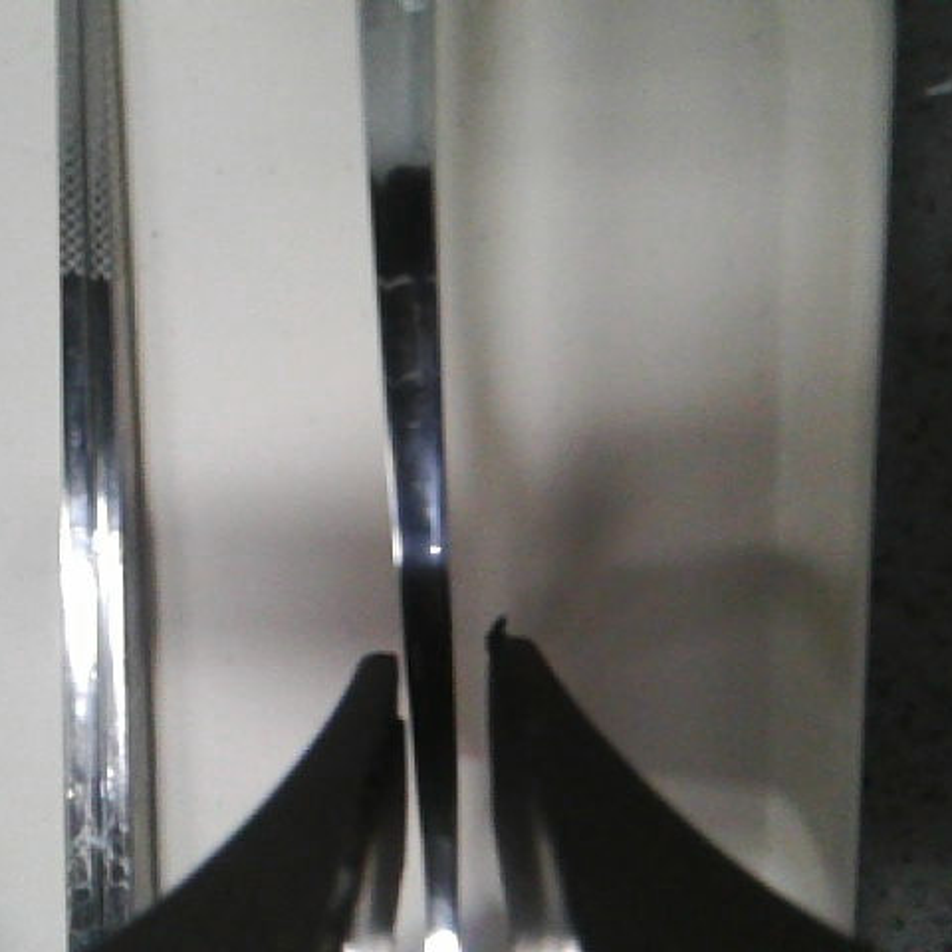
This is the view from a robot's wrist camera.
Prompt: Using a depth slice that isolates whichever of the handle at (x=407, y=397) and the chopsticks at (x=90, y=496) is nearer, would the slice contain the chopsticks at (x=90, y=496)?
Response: no

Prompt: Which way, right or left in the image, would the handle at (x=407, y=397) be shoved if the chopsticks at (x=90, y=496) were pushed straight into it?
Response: right

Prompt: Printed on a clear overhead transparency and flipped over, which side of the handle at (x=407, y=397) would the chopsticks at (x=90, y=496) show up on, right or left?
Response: right

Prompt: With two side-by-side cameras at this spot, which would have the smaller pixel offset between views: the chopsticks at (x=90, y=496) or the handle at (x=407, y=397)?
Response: the chopsticks

